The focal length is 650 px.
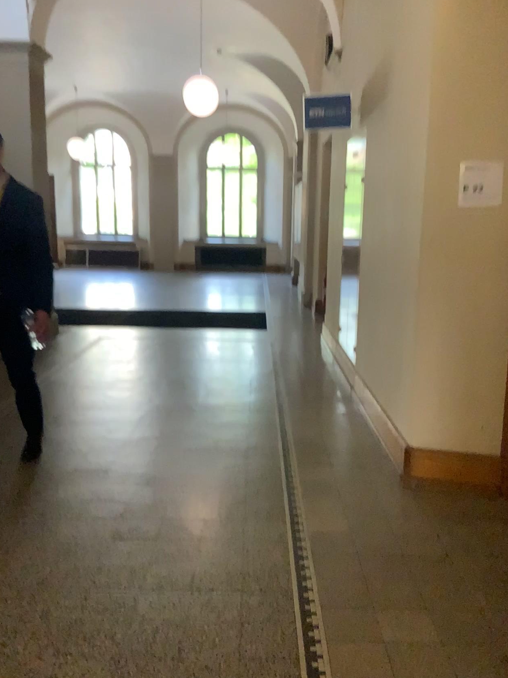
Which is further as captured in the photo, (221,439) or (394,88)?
(221,439)

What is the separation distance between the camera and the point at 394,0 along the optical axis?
13.1 ft

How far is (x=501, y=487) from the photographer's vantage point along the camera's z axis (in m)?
3.42

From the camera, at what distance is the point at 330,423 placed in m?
4.62

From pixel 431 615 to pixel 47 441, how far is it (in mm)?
2620

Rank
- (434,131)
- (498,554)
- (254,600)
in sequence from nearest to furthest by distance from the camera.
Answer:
(254,600), (498,554), (434,131)

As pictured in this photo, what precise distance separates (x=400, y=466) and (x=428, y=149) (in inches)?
68.2

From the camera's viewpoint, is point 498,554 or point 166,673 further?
point 498,554

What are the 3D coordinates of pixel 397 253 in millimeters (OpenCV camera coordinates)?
(865, -516, 3902)

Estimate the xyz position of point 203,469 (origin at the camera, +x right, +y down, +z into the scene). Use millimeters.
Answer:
(-295, 756, 3787)

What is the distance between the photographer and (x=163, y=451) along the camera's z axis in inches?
160

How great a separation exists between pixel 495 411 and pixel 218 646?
2004 mm

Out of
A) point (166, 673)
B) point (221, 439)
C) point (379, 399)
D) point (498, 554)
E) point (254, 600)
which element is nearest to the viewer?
point (166, 673)

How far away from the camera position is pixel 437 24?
328 centimetres

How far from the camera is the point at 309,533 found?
3030 millimetres

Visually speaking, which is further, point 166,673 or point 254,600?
point 254,600

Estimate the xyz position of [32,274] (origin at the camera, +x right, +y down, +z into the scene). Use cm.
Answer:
(-115, -33, 337)

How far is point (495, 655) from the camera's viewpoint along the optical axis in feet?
7.20

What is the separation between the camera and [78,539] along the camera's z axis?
2944 millimetres

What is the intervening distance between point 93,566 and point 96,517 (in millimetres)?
455

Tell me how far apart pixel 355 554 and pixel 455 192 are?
186 centimetres

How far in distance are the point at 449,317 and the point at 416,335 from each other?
0.22 meters

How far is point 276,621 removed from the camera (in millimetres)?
2358
